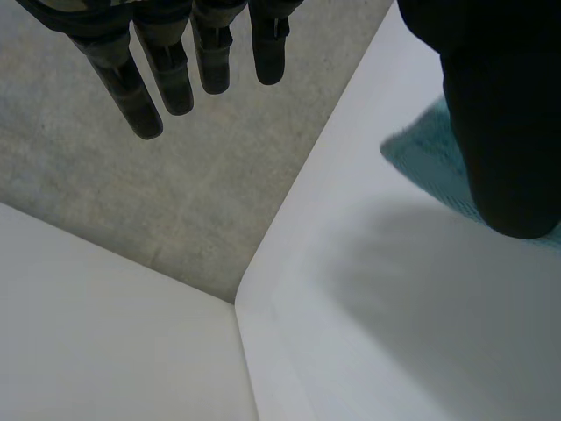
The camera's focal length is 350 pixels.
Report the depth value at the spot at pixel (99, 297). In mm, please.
approx. 370mm
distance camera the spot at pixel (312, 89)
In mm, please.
approx. 534mm
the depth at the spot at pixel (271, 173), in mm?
approx. 543mm
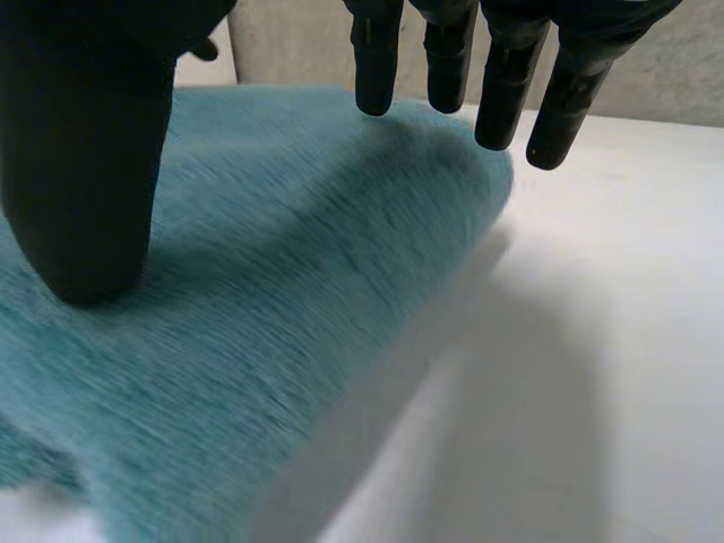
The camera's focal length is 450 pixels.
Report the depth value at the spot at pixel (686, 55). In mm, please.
approx. 479mm
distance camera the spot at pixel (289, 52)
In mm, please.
approx. 772mm
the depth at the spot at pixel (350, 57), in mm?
approx. 709mm
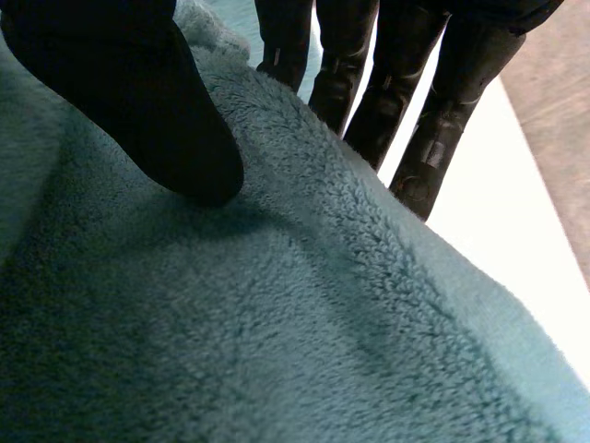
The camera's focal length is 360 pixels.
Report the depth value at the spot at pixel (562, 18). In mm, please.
approx. 483mm
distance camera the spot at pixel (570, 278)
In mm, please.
approx. 431mm
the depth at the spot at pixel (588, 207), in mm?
approx. 456mm
